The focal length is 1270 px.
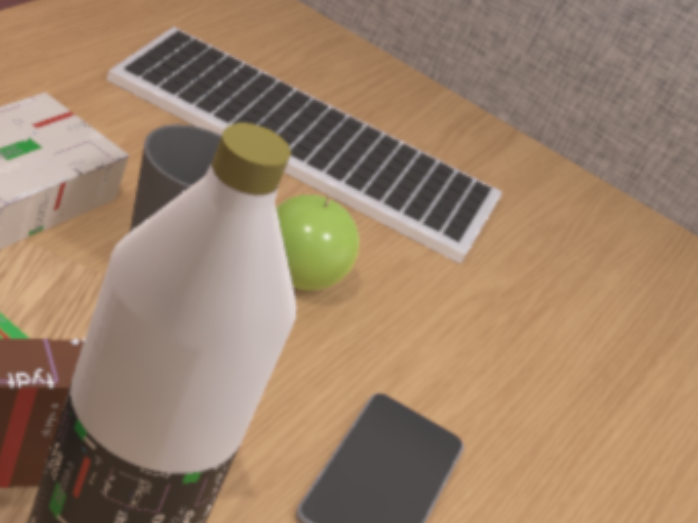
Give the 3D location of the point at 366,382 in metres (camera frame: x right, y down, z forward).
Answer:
(0.012, 0.088, 0.935)

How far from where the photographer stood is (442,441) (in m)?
0.901

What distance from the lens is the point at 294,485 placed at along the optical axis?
0.827 meters

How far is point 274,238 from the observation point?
0.545 m

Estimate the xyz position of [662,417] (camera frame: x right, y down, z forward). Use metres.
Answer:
(0.242, 0.121, 1.033)

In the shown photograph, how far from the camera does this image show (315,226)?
95.2 cm

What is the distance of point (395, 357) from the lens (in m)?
0.970

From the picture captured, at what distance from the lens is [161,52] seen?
1181 millimetres

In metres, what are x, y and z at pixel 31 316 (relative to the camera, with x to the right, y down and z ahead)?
(-0.218, 0.039, 0.858)

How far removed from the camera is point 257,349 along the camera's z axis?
54.9 cm

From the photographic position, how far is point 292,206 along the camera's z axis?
964mm

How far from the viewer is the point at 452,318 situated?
40.80 inches
